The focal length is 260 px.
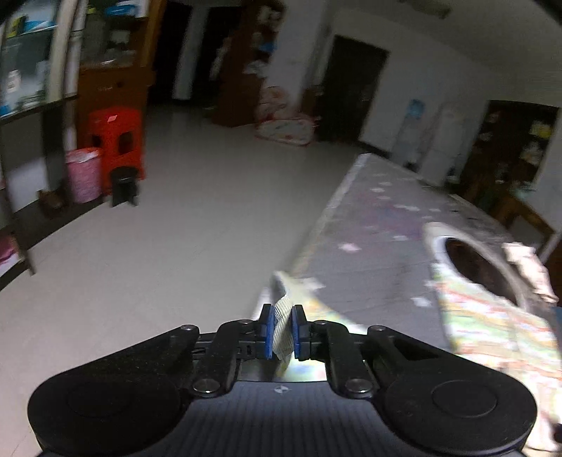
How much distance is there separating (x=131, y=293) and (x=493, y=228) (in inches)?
57.67

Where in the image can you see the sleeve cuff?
(283, 309)

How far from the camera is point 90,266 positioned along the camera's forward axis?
97.1cm

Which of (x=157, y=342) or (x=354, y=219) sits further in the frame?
(x=354, y=219)

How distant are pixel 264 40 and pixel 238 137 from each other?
1.69 metres

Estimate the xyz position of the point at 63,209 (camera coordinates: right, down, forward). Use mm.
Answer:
(-1256, -217, 1086)

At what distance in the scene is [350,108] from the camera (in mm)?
4217

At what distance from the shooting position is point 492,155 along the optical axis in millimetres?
3099

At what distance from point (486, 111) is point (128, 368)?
5535mm

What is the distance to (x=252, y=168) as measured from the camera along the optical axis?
2.31 metres

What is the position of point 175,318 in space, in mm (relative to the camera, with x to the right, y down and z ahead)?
(-416, 275, 931)

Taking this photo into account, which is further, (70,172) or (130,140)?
(130,140)

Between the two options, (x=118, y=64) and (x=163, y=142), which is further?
(x=163, y=142)

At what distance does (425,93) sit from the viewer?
3.55 m

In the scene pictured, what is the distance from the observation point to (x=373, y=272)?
0.32 meters

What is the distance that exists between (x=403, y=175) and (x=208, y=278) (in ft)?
3.01

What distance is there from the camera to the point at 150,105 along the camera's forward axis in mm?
3569

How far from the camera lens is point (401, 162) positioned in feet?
13.88
